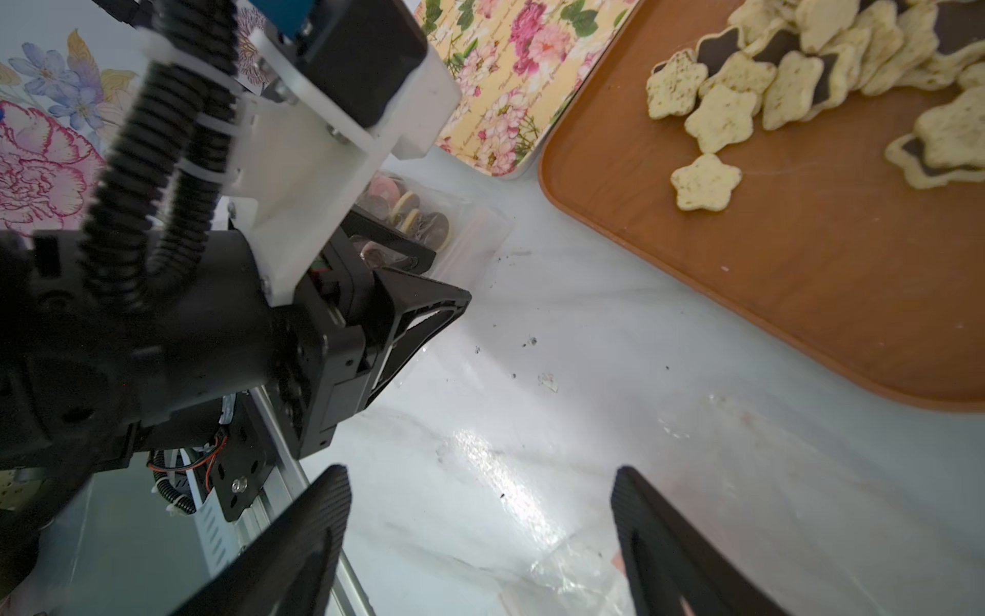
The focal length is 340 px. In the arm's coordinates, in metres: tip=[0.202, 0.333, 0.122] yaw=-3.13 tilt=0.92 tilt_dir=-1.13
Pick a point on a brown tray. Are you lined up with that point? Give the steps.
Brown tray: pixel (843, 257)
Going straight down, the gripper lands at: (579, 461)
Gap right in the picture ≈ 0.124 m
Gap up in the picture ≈ 0.083 m
Picture right, in the arm's axes = (cos(yaw), sin(yaw)) = (cos(-3.13), sin(-3.13)) = (-1.000, -0.012)
Picture up, in the arm's axes = (-sin(yaw), cos(yaw)) = (0.012, -1.000)
Move = gap right * picture right + gap up * picture up = 0.124 * (-1.000, -0.012) + 0.083 * (0.012, -1.000) = (-0.123, -0.084) m
Target = tip + move = (0.202, 0.333) + (-0.123, -0.084) = (0.079, 0.249) m
Length of the move = sqrt((-0.123)^2 + (-0.084)^2) = 0.149 m
Lined up (within 0.02 m)? 0.149 >= 0.02, so no
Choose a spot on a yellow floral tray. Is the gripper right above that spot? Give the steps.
Yellow floral tray: pixel (521, 50)
Going straight down, the gripper lands at: (579, 461)
Gap right in the picture ≈ -0.017 m
Gap up in the picture ≈ 0.279 m
Picture right, in the arm's axes = (cos(yaw), sin(yaw)) = (cos(-3.13), sin(-3.13)) = (-1.000, -0.012)
Picture up, in the arm's axes = (-sin(yaw), cos(yaw)) = (0.012, -1.000)
Move = gap right * picture right + gap up * picture up = -0.017 * (-1.000, -0.012) + 0.279 * (0.012, -1.000) = (0.020, -0.279) m
Target = tip + move = (0.202, 0.333) + (0.020, -0.279) = (0.222, 0.054) m
Length of the move = sqrt(0.020^2 + (-0.279)^2) = 0.280 m
Lined up (within 0.02 m)? 0.280 >= 0.02, so no
